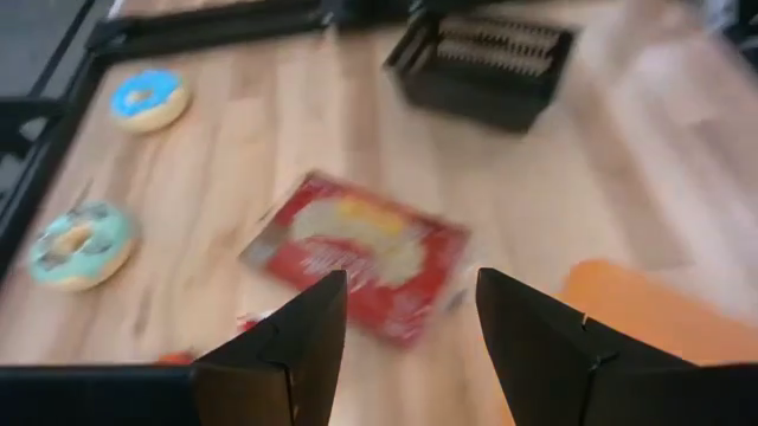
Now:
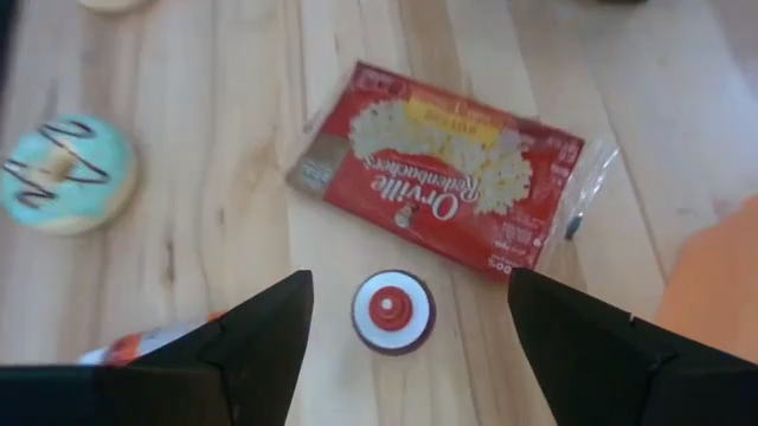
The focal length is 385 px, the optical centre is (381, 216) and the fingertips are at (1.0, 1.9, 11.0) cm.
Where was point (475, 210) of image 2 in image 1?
[377, 283]
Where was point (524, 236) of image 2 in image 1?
[411, 305]
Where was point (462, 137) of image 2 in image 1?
[375, 228]
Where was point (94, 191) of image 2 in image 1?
[96, 258]
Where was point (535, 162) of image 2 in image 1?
[428, 248]
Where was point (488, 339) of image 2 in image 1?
[382, 393]
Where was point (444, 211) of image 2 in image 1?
[354, 283]
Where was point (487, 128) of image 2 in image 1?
[395, 221]
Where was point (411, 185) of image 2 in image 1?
[331, 262]
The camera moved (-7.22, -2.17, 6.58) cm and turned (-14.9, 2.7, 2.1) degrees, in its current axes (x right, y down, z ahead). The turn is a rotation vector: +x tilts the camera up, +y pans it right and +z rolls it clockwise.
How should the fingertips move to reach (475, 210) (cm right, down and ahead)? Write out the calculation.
In image 1: (377, 283)
Lens distortion: small
With the camera's turn undone = (377, 283) rotated by (14.9, -2.7, -2.1) degrees = (359, 183)
Shift in x = 359 - 475 = -116 px
Pixels from centre = 359 - 381 = -22 px
Depth = (focal length * move right - pixels from centre * move ahead) / shift = (385 * (-7.22) - (-22) * 6.58) / (-116) = (-2779.7 - (-144.76)) / (-116) = -2634.94 / (-116) = 22.7 cm
Right of the camera = (x - centre x) * depth / focal length = (475 - 381) * 22.7 / 385 = 5.5 cm
Down from the camera = (y - centre y) * depth / focal length = (210 - 216) * 22.7 / 385 = -0.4 cm
Offset = (right, down, depth) - fingertips = (5.5, -0.4, 22.7) - (1.0, 1.9, 11.0) = (4.5, -2.3, 11.7) cm
Is that point where the fingertips would close? no
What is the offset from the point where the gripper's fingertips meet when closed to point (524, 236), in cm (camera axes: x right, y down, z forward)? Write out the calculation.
In image 1: (411, 305)
Lens distortion: small
With the camera's turn undone = (411, 305) rotated by (14.9, -2.7, -2.1) degrees = (394, 202)
Shift in x = 394 - 524 = -130 px
Pixels from centre = 394 - 381 = 13 px
Depth = (focal length * move right - pixels from centre * move ahead) / shift = (385 * (-7.22) - 13 * 6.58) / (-130) = (-2779.7 - 85.54) / (-130) = -2865.24 / (-130) = 22.0 cm
Right of the camera = (x - centre x) * depth / focal length = (524 - 381) * 22.0 / 385 = 8.2 cm
Down from the camera = (y - centre y) * depth / focal length = (236 - 216) * 22.0 / 385 = 1.1 cm
Offset = (right, down, depth) - fingertips = (8.2, 1.1, 22.0) - (1.0, 1.9, 11.0) = (7.2, -0.8, 11.0) cm
Is that point where the fingertips would close? no
